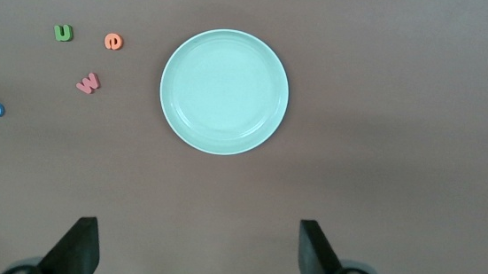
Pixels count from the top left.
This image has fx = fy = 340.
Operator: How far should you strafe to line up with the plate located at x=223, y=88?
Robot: right by 0.013 m
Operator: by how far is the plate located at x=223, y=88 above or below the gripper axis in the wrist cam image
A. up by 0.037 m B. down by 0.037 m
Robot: A
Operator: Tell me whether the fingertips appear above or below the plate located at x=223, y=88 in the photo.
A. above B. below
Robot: B
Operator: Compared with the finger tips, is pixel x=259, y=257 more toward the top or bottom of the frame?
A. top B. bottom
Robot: B
